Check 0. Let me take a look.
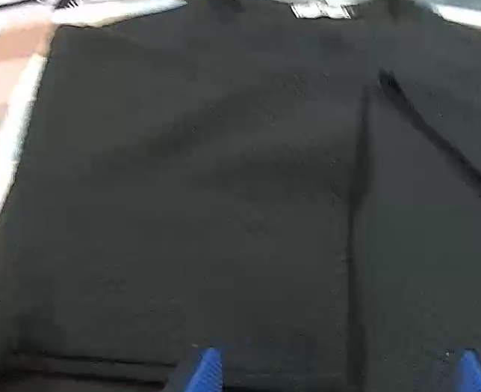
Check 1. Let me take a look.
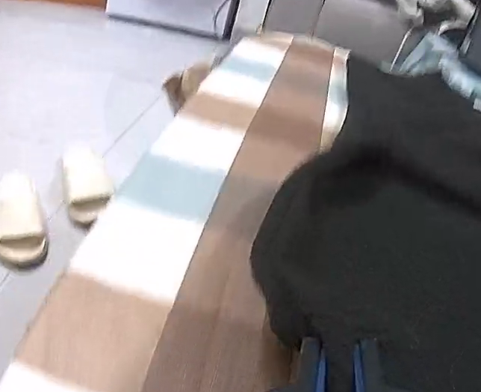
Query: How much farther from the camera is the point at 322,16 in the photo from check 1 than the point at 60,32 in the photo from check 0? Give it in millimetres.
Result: 1716mm
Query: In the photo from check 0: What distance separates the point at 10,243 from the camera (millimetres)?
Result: ~184mm
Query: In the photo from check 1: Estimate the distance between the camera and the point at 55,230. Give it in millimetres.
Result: ~1055mm
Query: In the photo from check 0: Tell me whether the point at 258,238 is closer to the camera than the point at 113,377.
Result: No
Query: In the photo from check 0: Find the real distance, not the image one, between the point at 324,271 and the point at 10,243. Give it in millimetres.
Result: ~134mm
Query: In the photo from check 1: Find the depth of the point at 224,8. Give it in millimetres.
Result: ~2356mm
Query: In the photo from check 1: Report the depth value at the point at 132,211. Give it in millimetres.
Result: ~301mm
